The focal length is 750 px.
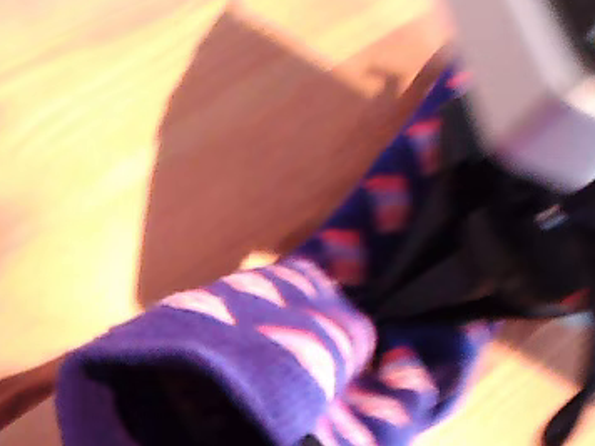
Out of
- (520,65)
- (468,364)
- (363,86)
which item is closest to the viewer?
(520,65)

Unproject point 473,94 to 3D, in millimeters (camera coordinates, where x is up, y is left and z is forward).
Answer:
(27, -38, 168)

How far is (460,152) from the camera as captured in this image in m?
0.245

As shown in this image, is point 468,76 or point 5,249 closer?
point 468,76

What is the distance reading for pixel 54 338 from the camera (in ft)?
0.822

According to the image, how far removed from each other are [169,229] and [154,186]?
1.7 cm

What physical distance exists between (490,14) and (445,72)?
0.174 m

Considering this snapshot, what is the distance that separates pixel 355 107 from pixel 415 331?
0.101 m

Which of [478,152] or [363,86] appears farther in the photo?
[363,86]

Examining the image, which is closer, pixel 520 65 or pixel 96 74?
pixel 520 65

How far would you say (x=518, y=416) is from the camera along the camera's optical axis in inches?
12.14

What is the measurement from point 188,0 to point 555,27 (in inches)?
7.46

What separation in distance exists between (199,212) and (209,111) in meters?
0.042

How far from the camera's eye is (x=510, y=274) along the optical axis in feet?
0.725

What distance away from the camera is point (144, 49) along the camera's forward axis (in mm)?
295

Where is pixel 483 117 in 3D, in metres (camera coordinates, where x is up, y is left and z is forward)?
(0.022, -0.039, 0.165)

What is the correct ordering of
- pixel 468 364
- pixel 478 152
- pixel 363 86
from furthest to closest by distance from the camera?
pixel 363 86, pixel 468 364, pixel 478 152

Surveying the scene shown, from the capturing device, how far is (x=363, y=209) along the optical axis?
0.290m

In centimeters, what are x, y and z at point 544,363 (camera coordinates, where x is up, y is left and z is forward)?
(-6.0, -10.4, 32.1)

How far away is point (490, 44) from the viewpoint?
16.2cm

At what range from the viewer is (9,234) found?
0.255 m

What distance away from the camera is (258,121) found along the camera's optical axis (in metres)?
0.304

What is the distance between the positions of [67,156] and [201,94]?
5.8 centimetres
